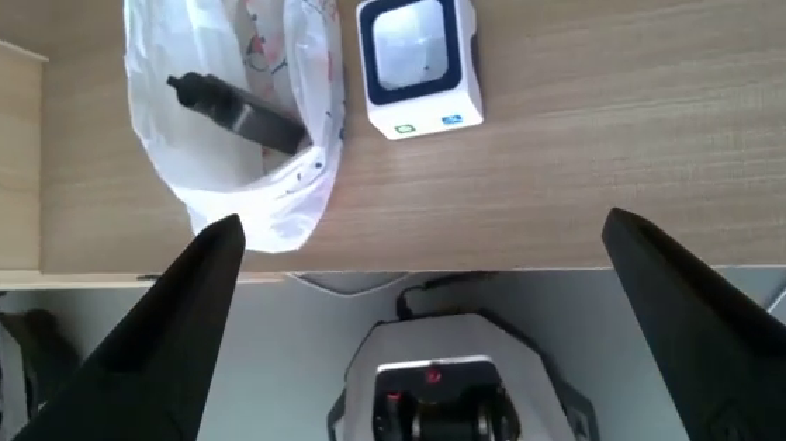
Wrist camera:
**Question:** How much is the width of the small black bottle? Give it in cm. Digits only.
**Answer:** 3.8

**Question:** How far from the camera would you say the bag is? Give it in cm. Digits only.
**Answer:** 51.3

**Question:** What's the end-to-end length of the small black bottle? Give it in cm. Digits only.
**Answer:** 14.1

**Question:** Need depth of the small black bottle from the camera. Give it in cm. Digits only.
**Answer:** 42.2

